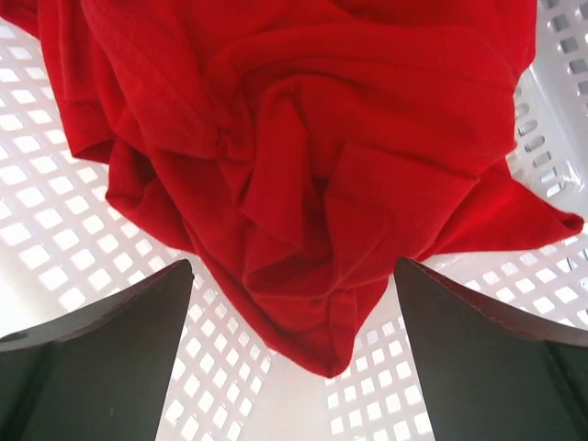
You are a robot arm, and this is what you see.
> depth from camera for the point at (113, 408)
[centimeters]
about 8.7 centimeters
> If I drew a straight line from the point at (184, 91) to the bright red t-shirt near (312, 138), how long would it be, in centimeters? Write skip for anything that's not in the picture.
about 5.1 centimeters
